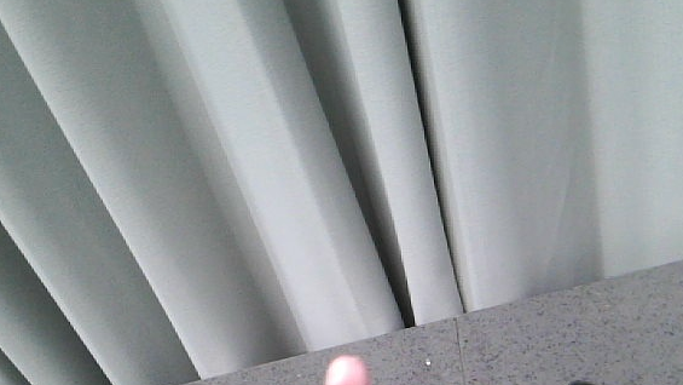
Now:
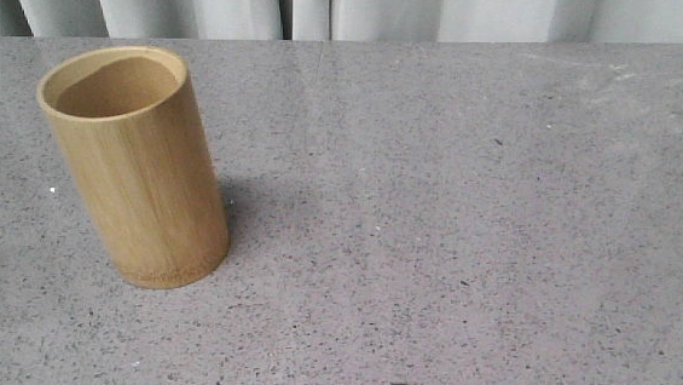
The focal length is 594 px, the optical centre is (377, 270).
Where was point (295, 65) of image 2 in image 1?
[430, 368]
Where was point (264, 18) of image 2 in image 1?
[374, 310]
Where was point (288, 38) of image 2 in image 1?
[410, 324]
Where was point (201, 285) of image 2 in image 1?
out of view
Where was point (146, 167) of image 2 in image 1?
out of view
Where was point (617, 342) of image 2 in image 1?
out of view
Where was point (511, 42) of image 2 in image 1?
out of view
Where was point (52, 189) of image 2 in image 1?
out of view
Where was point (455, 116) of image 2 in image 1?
out of view
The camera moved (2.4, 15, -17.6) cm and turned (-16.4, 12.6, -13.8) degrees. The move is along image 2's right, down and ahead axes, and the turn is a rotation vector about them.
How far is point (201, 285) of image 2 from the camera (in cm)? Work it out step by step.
Same point in image 1: out of view, so can't triangulate
Estimated depth ≈ 39.4 cm
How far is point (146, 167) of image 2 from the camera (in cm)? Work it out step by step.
Same point in image 1: out of view, so can't triangulate
Estimated depth ≈ 31.2 cm
